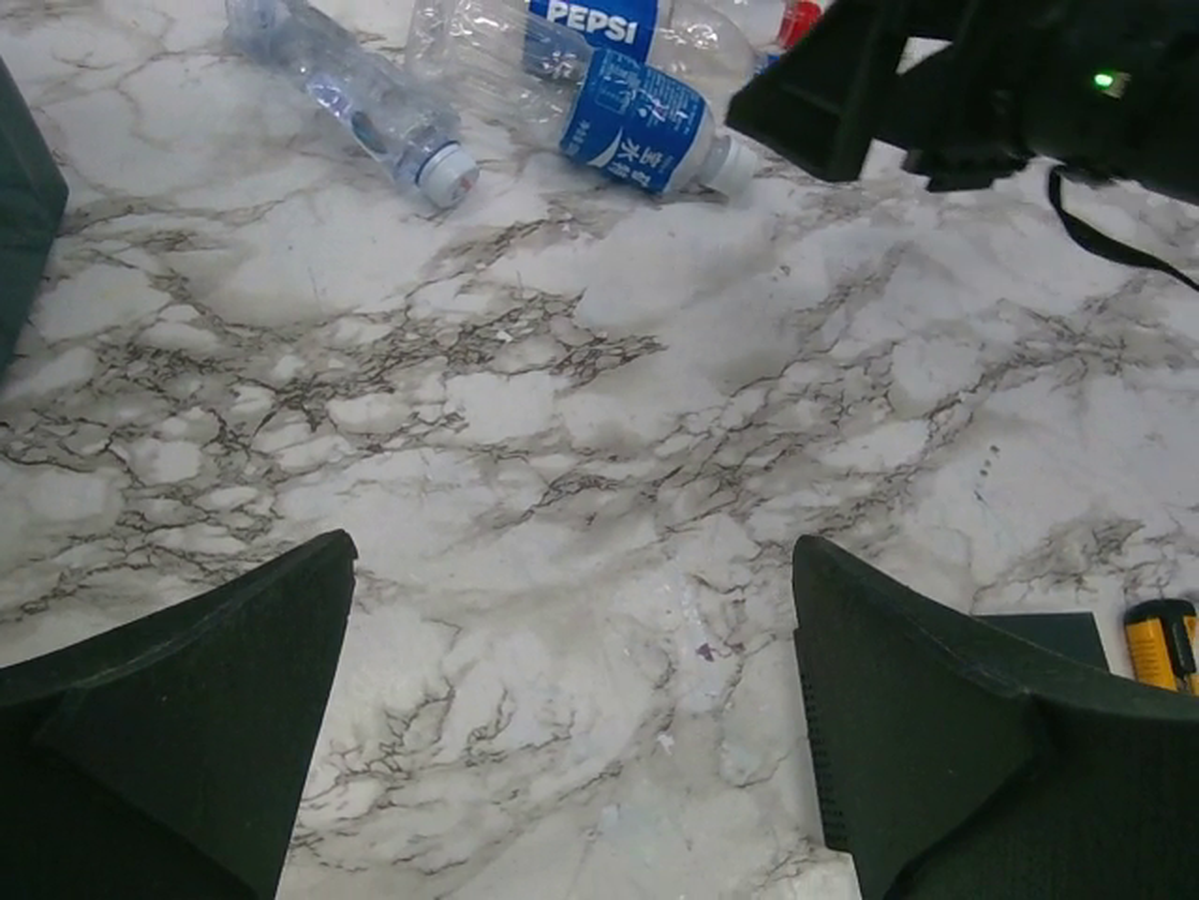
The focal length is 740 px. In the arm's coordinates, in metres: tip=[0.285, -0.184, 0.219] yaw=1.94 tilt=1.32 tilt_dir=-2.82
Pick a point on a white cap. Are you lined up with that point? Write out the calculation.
White cap: at (446, 177)
Going straight down, the gripper lands at: (499, 689)
Offset right in the picture ≈ -0.047 m
Offset up in the picture ≈ 0.262 m
Picture right, in the arm's axes = (cos(yaw), sin(yaw)) = (cos(1.94), sin(1.94)) = (-0.361, 0.933)
Picture up, in the arm's axes = (-sin(yaw), cos(yaw)) = (-0.933, -0.361)
Move = offset right * picture right + offset up * picture up = -0.047 * (-0.361, 0.933) + 0.262 * (-0.933, -0.361) = (-0.227, -0.138) m
Goal = tip + move = (0.285, -0.184) + (-0.227, -0.138) = (0.058, -0.322) m
Distance to move = sqrt((-0.227)^2 + (-0.138)^2) = 0.266 m
Lined up (within 0.02 m)? 0.266 >= 0.02, so no
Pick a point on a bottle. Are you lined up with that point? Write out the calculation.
Bottle: at (394, 117)
Going straight down, the gripper lands at: (499, 689)
Offset right in the picture ≈ -0.078 m
Offset up in the picture ≈ 0.289 m
Picture right, in the arm's axes = (cos(yaw), sin(yaw)) = (cos(1.94), sin(1.94)) = (-0.361, 0.933)
Picture up, in the arm's axes = (-sin(yaw), cos(yaw)) = (-0.933, -0.361)
Move = offset right * picture right + offset up * picture up = -0.078 * (-0.361, 0.933) + 0.289 * (-0.933, -0.361) = (-0.241, -0.177) m
Goal = tip + move = (0.285, -0.184) + (-0.241, -0.177) = (0.044, -0.361) m
Distance to move = sqrt((-0.241)^2 + (-0.177)^2) = 0.299 m
Lined up (within 0.02 m)? 0.299 >= 0.02, so no
